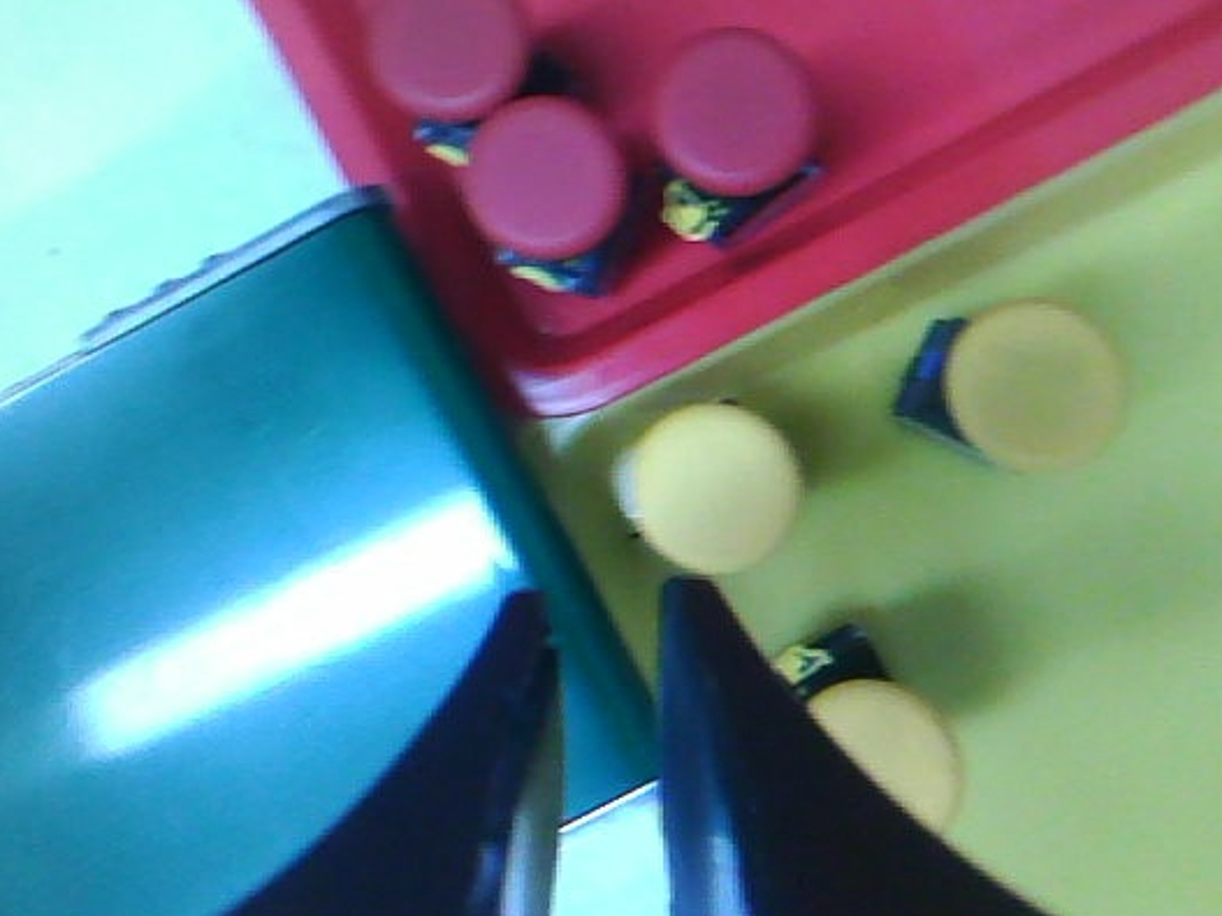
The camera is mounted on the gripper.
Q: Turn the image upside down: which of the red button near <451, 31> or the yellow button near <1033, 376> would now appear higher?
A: the yellow button
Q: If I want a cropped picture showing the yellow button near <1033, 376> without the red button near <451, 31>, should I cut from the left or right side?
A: left
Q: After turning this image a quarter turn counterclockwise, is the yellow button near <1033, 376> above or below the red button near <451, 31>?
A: above
